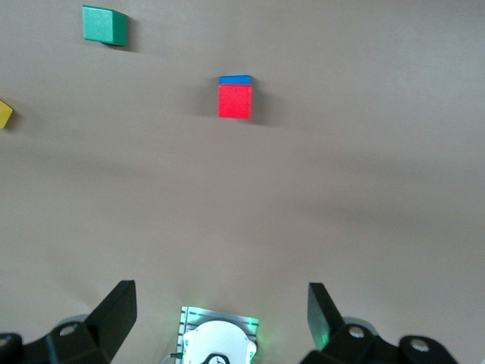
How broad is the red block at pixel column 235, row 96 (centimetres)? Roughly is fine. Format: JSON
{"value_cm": 5}
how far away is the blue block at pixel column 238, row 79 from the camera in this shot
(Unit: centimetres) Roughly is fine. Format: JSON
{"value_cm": 48}
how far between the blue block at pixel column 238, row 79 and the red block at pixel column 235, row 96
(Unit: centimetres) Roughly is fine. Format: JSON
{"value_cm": 6}
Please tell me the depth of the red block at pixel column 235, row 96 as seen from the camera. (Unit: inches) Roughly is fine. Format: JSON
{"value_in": 17}
